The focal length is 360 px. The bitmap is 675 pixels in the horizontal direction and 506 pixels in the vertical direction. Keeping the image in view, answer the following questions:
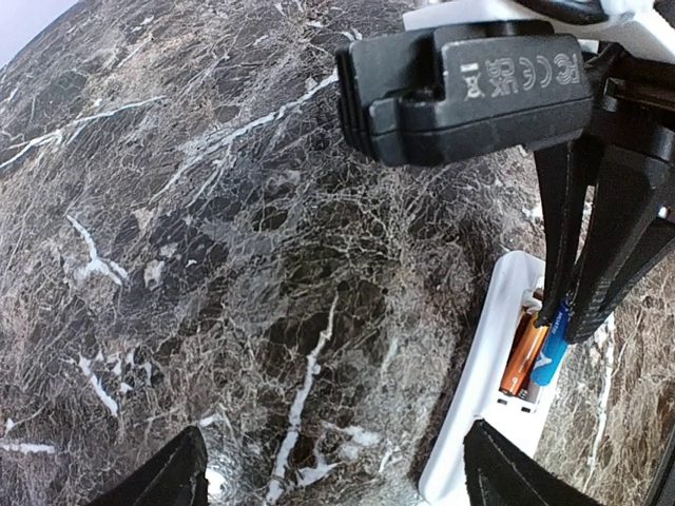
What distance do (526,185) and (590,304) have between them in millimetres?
119

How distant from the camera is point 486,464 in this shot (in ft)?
0.25

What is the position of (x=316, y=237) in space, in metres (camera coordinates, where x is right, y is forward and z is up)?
(-0.006, 0.187, 0.009)

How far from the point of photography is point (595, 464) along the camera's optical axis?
142mm

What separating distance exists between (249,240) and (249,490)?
0.414 feet

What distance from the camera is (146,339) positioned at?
0.17 m

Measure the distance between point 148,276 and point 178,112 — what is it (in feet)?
0.38

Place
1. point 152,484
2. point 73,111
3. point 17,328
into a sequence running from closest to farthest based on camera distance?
1. point 152,484
2. point 17,328
3. point 73,111

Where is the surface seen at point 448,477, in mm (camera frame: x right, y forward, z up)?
(51, 128, -95)

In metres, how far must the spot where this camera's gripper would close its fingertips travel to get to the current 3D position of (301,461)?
0.07

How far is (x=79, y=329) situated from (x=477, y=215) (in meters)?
0.23

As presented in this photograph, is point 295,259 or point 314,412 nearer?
point 314,412

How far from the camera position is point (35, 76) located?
9.68 inches

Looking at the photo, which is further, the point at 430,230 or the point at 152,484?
the point at 430,230

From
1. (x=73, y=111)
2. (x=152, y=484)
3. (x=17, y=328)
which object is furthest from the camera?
(x=73, y=111)

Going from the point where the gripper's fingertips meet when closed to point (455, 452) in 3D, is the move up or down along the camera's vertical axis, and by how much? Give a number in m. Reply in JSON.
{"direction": "down", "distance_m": 0.030}

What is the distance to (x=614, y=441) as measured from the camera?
145mm

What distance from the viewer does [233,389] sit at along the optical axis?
0.526 feet

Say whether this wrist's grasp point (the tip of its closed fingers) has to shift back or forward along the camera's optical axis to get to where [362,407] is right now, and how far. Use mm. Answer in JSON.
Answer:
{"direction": "forward", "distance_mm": 66}

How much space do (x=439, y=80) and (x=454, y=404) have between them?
0.451ft

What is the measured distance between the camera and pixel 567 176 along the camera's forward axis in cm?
10.0

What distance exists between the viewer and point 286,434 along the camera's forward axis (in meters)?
0.15

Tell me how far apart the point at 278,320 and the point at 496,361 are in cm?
10.4

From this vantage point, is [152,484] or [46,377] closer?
[152,484]

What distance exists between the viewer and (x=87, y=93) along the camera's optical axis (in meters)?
0.23

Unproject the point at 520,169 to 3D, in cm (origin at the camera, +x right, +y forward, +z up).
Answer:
(12.2, 20.4, 5.4)

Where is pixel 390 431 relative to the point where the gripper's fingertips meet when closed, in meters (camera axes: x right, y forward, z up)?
(0.027, 0.062, -0.029)
